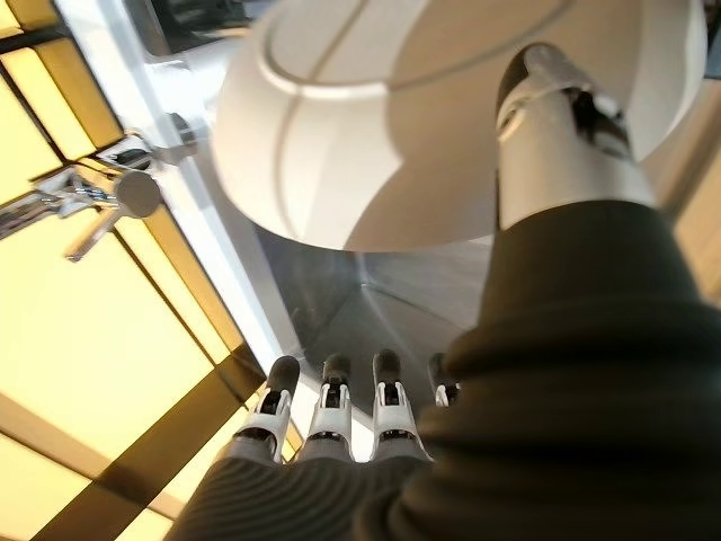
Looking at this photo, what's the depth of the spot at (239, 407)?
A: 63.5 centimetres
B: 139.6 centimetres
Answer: A
